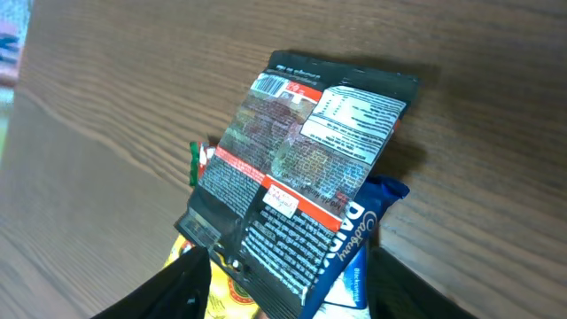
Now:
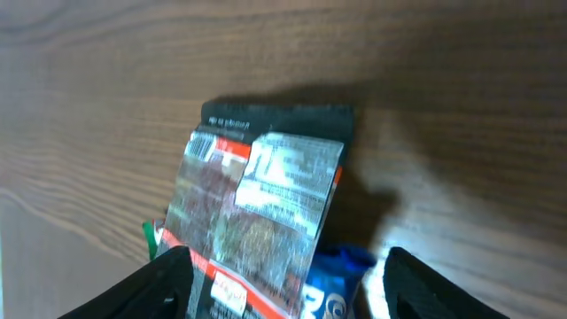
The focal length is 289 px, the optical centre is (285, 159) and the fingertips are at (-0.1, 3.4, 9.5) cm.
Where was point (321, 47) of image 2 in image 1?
[393, 30]
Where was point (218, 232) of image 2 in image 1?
[279, 154]
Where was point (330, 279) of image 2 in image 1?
[371, 199]
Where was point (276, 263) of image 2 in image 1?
[330, 181]
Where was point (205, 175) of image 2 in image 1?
[272, 108]
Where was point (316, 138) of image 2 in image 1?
[383, 96]
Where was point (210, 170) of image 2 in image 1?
[278, 105]
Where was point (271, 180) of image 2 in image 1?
[338, 119]
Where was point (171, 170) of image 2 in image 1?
[225, 102]
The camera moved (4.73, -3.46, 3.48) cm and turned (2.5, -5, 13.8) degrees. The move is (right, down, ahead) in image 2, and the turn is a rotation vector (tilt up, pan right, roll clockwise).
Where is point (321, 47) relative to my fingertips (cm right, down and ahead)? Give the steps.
Match in image 1: (393, 30)
Lens distortion: small
With the camera's turn undone = (393, 30) rotated by (-2.5, 5, -13.8) degrees = (387, 16)
Parallax in x = 387 − 321 = 66 px
Pixels from centre = 387 − 285 = 102 px
Depth = (focal length × move right − pixels from centre × move ahead) ÷ parallax = (289 × 4.73 − 102 × 3.48) ÷ 66 = (1366.97 − 354.96) ÷ 66 = 1012.01 ÷ 66 = 15.3 cm
Right of the camera = (x − centre x) × depth ÷ focal length = (321 − 285) × 15.3 ÷ 289 = 1.9 cm
Down from the camera = (y − centre y) × depth ÷ focal length = (47 − 159) × 15.3 ÷ 289 = -5.9 cm
From the fingertips = (right, down, depth) − fingertips = (1.9, -5.9, 15.3) − (-0.1, 3.4, 9.5) = (2.0, -9.3, 5.8) cm
Between the fingers? no
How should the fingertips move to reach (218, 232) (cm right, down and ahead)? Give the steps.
Match in image 1: (279, 154)
Lens distortion: small
With the camera's turn undone = (279, 154) rotated by (-2.5, 5, -13.8) degrees = (305, 165)
Parallax in x = 305 − 218 = 87 px
Pixels from centre = 305 − 285 = 20 px
Depth = (focal length × move right − pixels from centre × move ahead) ÷ parallax = (289 × 4.73 − 20 × 3.48) ÷ 87 = (1366.97 − 69.6) ÷ 87 = 1297.37 ÷ 87 = 14.9 cm
Right of the camera = (x − centre x) × depth ÷ focal length = (218 − 285) × 14.9 ÷ 289 = -3.5 cm
Down from the camera = (y − centre y) × depth ÷ focal length = (232 − 159) × 14.9 ÷ 289 = 3.8 cm
From the fingertips = (right, down, depth) − fingertips = (-3.5, 3.8, 14.9) − (-0.1, 3.4, 9.5) = (-3.4, 0.4, 5.4) cm
Between the fingers? no
